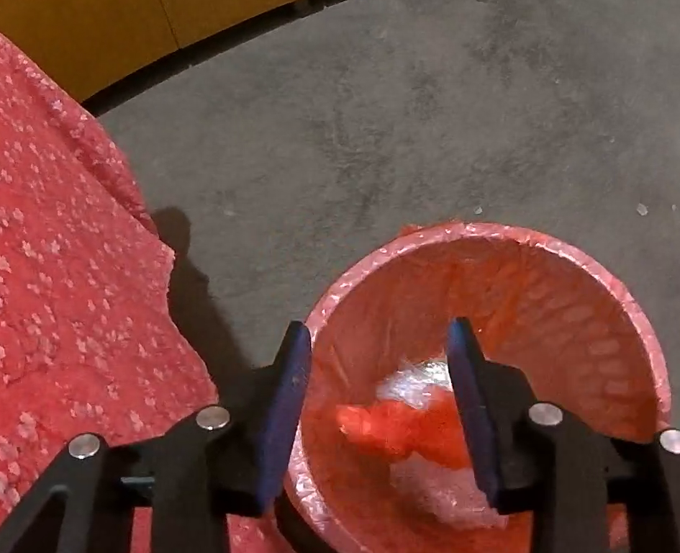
### Check: the surface at (287, 117) nearer than 500 millimetres to camera? Return a boolean.
False

### Please compare the surface at (643, 431) and the surface at (432, 343) and say which is nearer to the camera.
The surface at (643, 431).

### How much is the distance from the surface at (643, 431) to the surface at (432, 343)?
238 millimetres.

### Is the surface at (173, 12) more distant from the camera than 2000 millimetres? Return a boolean.
False

### Range to the surface at (504, 201)?
651 millimetres.

### what depth is the surface at (583, 68) at
774 millimetres.

### Is the separation between the surface at (514, 245) and the camera under 640 millimetres? Return a boolean.
True

